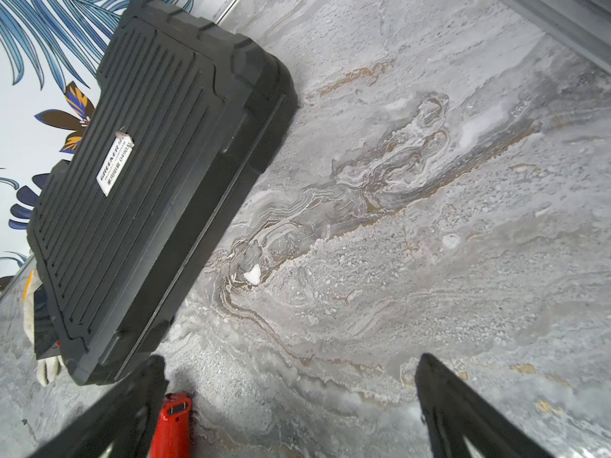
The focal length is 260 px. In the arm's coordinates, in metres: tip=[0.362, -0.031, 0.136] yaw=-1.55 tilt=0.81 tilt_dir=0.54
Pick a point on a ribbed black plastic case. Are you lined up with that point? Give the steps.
Ribbed black plastic case: at (198, 94)
Spot straight below the gripper: (368, 325)
Gap right in the picture ≈ -0.118 m
Gap up in the picture ≈ 0.181 m
Picture right, in the arm's axes = (cos(yaw), sin(yaw)) = (cos(-1.55), sin(-1.55)) = (0.021, -1.000)
Picture up, in the arm's axes = (-sin(yaw), cos(yaw)) = (1.000, 0.021)
Move = gap right · picture right + gap up · picture up = -0.118 · (0.021, -1.000) + 0.181 · (1.000, 0.021) = (0.179, 0.122) m
Goal = tip + move = (0.362, -0.031) + (0.179, 0.122) = (0.541, 0.091) m
Length of the move = √(0.179² + 0.122²) = 0.217 m
Lined up (within 0.02 m)? 0.217 ≥ 0.02, so no
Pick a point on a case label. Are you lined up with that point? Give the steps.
Case label: at (122, 148)
Spot straight below the gripper: (368, 325)
Gap right in the picture ≈ -0.236 m
Gap up in the picture ≈ 0.163 m
Picture right, in the arm's axes = (cos(yaw), sin(yaw)) = (cos(-1.55), sin(-1.55)) = (0.021, -1.000)
Picture up, in the arm's axes = (-sin(yaw), cos(yaw)) = (1.000, 0.021)
Move = gap right · picture right + gap up · picture up = -0.236 · (0.021, -1.000) + 0.163 · (1.000, 0.021) = (0.158, 0.239) m
Goal = tip + move = (0.362, -0.031) + (0.158, 0.239) = (0.520, 0.208) m
Length of the move = √(0.158² + 0.239²) = 0.287 m
Lined up (within 0.02 m)? 0.287 ≥ 0.02, so no
